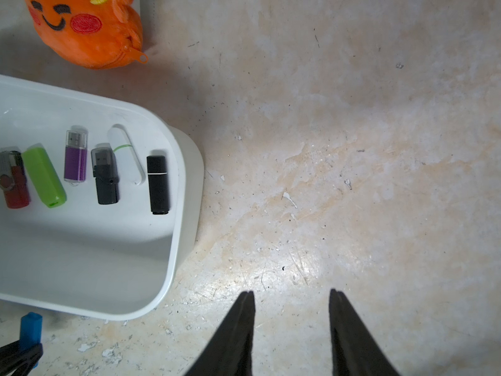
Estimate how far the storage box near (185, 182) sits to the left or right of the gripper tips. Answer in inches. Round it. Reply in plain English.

In the left-right direction, the storage box near (185, 182) is displaced from the claw by 3 in left.

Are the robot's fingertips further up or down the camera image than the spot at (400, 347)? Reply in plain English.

The robot's fingertips are further up in the camera image.

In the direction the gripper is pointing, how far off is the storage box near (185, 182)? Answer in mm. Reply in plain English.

The remaining forward travel before the fingers are even with the storage box near (185, 182) is 79 mm.

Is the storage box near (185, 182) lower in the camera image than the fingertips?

No.

